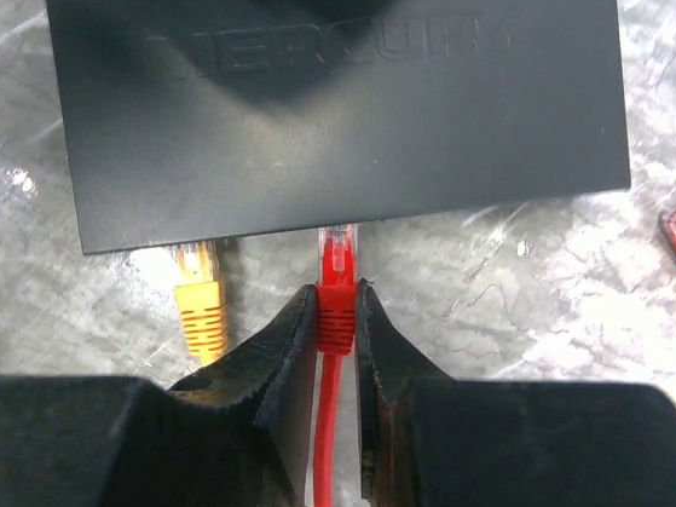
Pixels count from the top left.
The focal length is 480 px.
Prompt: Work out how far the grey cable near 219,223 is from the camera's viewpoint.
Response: not in frame

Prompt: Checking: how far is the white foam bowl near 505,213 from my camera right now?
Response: can't see any white foam bowl

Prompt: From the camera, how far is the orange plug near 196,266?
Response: 14.7 cm

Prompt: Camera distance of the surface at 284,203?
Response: 13.0 cm

